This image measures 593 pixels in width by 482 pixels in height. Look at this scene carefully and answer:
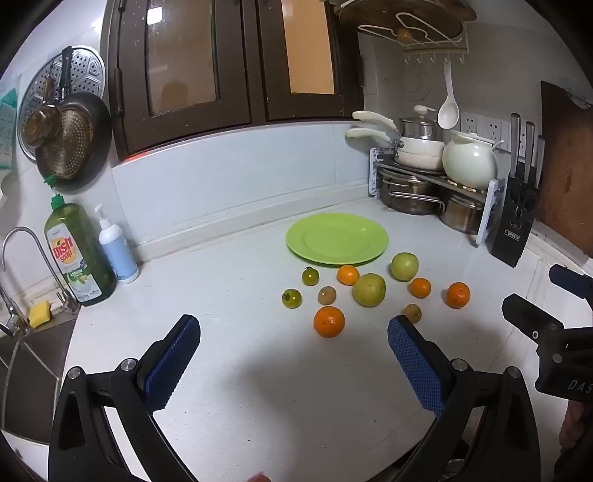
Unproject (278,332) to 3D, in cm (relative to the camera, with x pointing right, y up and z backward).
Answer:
(-2.2, -11.1, -29.8)

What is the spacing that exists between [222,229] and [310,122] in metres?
0.37

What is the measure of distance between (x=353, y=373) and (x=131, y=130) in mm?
655

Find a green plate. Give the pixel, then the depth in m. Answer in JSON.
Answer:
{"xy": [337, 239], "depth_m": 0.490}

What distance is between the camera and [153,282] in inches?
16.22

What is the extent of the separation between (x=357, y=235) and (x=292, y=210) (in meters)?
0.20

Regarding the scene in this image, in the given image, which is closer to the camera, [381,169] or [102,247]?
[102,247]

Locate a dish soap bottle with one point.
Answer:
(79, 256)

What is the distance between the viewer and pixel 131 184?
40.1 cm

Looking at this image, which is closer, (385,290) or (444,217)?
(385,290)

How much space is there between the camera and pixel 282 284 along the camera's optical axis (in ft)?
1.26

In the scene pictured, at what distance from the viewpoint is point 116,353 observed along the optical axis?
0.25 meters

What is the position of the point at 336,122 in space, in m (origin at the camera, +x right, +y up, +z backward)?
(0.124, 0.378, -0.579)

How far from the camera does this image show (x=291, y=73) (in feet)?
1.65

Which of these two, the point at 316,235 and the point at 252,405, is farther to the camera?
the point at 316,235

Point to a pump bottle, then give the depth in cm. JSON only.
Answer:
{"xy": [118, 248], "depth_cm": 36.9}

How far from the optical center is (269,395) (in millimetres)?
217

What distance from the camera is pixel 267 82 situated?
481mm

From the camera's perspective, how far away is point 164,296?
0.37m

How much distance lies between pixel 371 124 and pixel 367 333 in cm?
63.7
